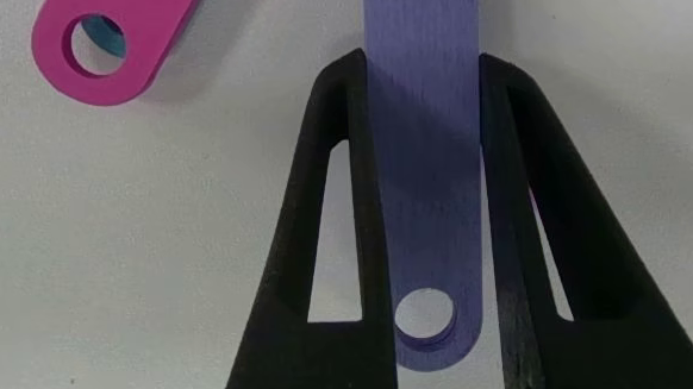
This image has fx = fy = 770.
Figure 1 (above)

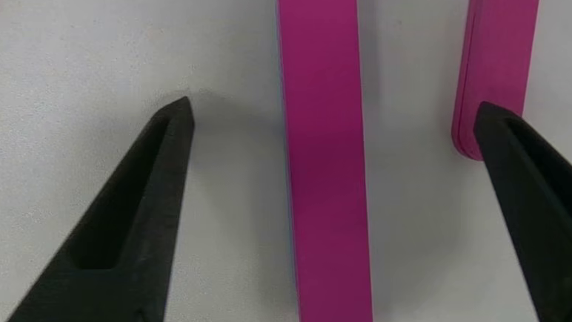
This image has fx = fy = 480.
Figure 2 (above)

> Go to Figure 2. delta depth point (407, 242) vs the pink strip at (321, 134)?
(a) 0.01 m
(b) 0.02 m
b
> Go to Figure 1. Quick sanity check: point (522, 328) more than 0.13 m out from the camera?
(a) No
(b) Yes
a
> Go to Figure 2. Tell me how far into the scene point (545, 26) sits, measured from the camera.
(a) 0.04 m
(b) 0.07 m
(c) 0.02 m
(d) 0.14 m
d
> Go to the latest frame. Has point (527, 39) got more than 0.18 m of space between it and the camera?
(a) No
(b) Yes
a
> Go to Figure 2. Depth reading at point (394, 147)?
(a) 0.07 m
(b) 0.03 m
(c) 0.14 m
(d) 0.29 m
c
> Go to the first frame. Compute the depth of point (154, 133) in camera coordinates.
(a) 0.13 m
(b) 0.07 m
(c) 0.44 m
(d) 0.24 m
a
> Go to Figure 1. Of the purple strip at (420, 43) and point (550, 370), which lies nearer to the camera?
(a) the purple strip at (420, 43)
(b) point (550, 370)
b
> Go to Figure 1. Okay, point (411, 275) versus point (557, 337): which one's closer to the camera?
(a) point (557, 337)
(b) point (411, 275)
a
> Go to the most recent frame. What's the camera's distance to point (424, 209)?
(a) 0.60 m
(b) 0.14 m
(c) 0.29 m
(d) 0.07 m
b
